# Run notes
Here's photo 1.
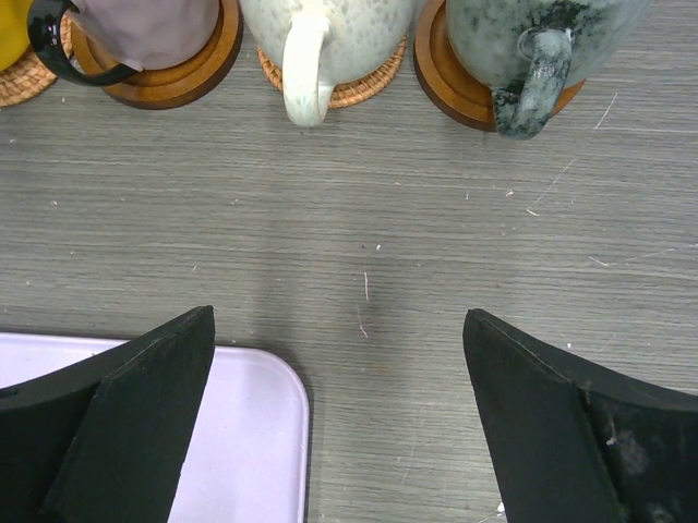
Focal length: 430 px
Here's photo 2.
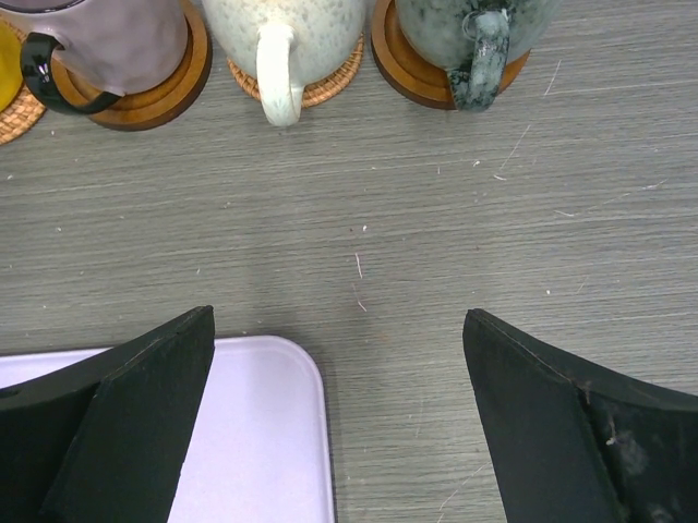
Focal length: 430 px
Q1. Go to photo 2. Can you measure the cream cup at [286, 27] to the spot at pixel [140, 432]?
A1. 19.9 centimetres

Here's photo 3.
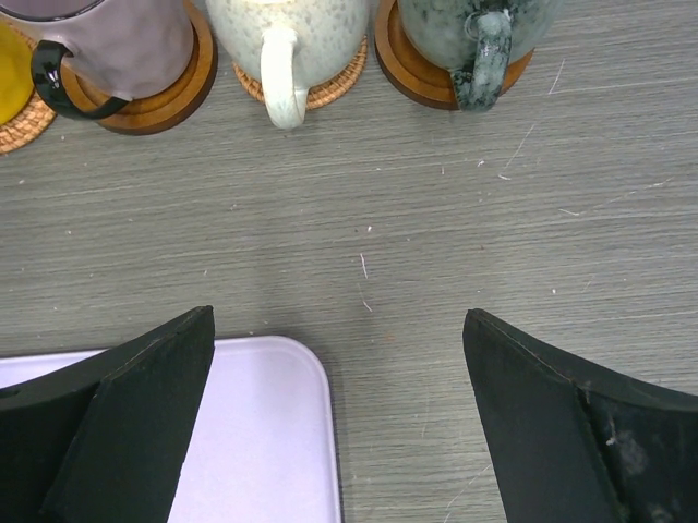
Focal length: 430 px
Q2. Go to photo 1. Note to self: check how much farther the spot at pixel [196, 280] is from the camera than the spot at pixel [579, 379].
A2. 17.9 centimetres

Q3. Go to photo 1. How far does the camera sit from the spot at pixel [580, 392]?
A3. 7.6 centimetres

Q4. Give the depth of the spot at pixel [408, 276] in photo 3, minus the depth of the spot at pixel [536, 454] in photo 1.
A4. 18.5 centimetres

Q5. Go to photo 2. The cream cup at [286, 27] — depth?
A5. 21.5 centimetres

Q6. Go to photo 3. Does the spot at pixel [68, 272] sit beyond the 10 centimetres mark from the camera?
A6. yep

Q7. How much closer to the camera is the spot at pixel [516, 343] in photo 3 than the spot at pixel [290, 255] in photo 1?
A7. 15.5 centimetres

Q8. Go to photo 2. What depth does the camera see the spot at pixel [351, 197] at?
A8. 28.5 centimetres

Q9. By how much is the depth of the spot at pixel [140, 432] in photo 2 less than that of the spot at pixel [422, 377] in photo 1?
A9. 15.1 centimetres

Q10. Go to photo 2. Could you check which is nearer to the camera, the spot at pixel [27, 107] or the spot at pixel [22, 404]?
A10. the spot at pixel [22, 404]

